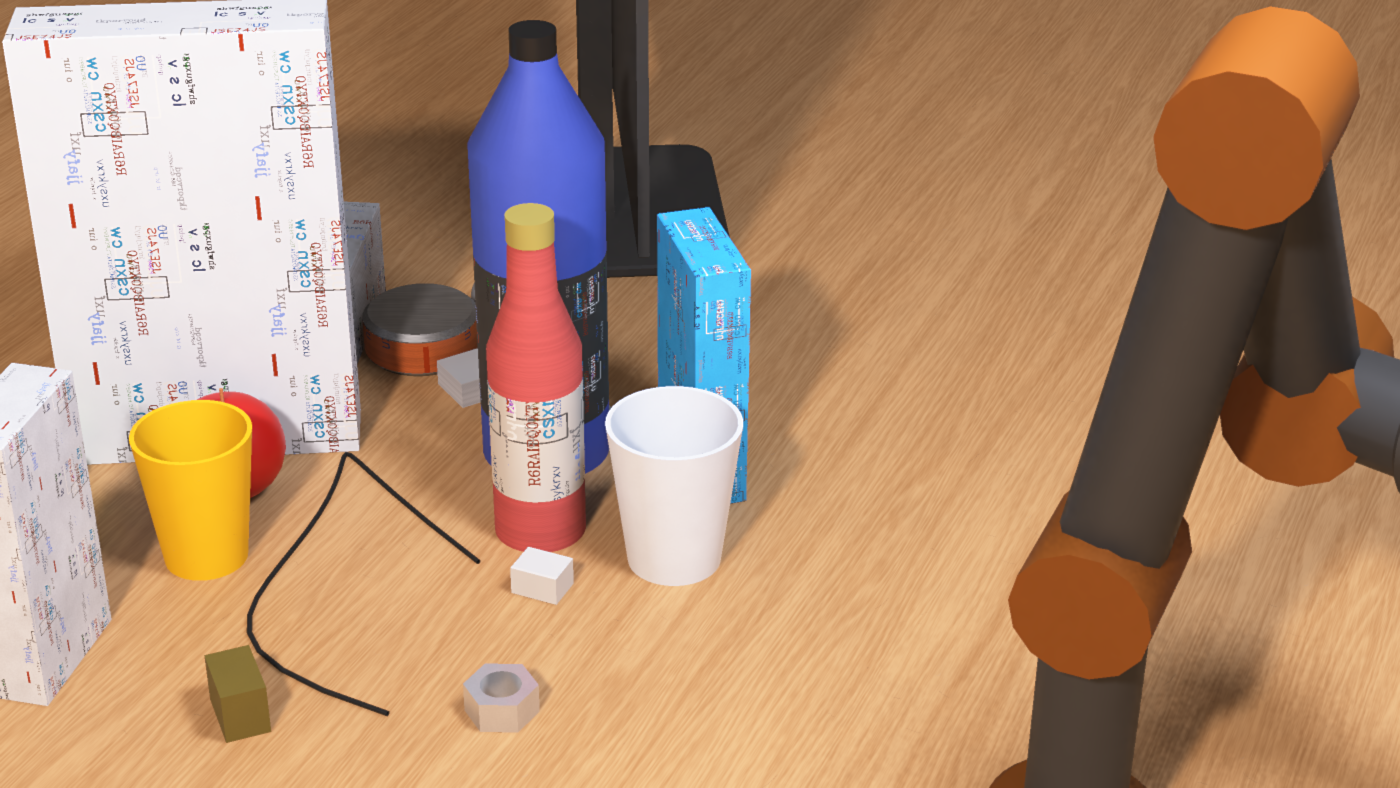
The nut near x=501, y=697 appears at a camera distance of 1.38 m.
In camera coordinates, the block near x=237, y=693 has a depth of 1.33 m.
In this image, the depth of the spot at pixel x=307, y=403 is roughly 1.58 m.
Looking through the camera, the box near x=189, y=211 is about 1.50 m away.
The camera depth at the spot at pixel x=210, y=635 is 1.43 m.
For the spot at pixel x=792, y=67 versus the spot at pixel x=6, y=504, closer to the camera is the spot at pixel x=6, y=504.
The direct distance between the block near x=237, y=693 and the nut near x=501, y=697 works out to 0.16 m.
